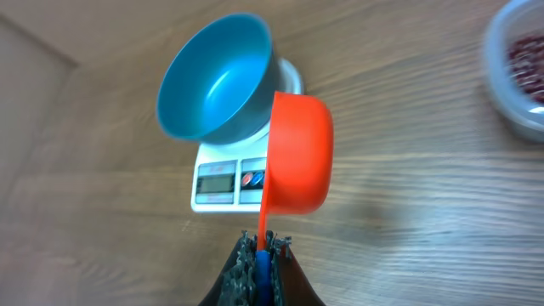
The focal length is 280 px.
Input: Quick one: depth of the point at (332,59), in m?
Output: The camera is 0.368 meters from the point at (332,59).
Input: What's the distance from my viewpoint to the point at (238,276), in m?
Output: Approximately 0.066 meters.
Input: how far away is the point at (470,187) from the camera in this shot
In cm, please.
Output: 23.7 centimeters or so.
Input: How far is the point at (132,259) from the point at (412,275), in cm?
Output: They're about 37.7 centimeters apart.
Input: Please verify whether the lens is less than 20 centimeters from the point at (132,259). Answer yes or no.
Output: No
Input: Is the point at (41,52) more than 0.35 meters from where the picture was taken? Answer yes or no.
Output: Yes
